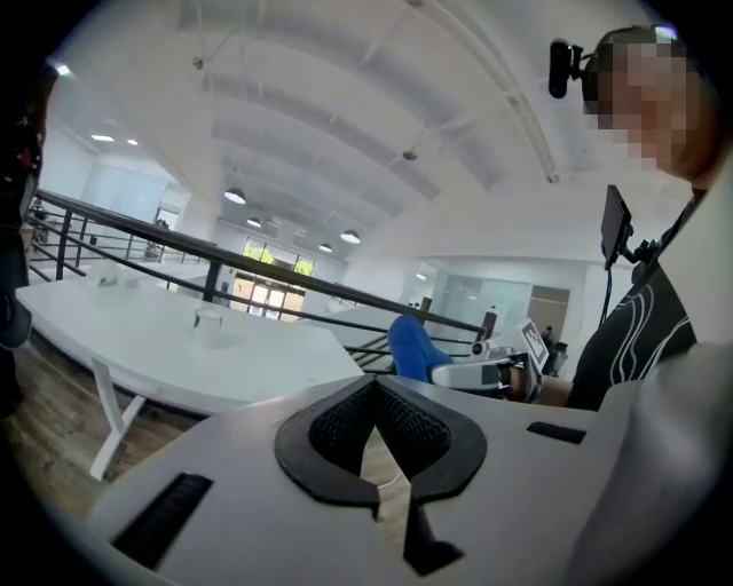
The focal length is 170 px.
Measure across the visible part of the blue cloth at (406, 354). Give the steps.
Actual size ≈ 4.8 cm
Edge pixels: (395, 365), (428, 337)
Size in the image = sqrt((428 - 395)^2 + (365 - 337)^2) = 43 px
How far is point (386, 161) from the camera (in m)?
3.199
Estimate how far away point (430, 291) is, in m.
5.256
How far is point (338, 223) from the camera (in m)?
6.109
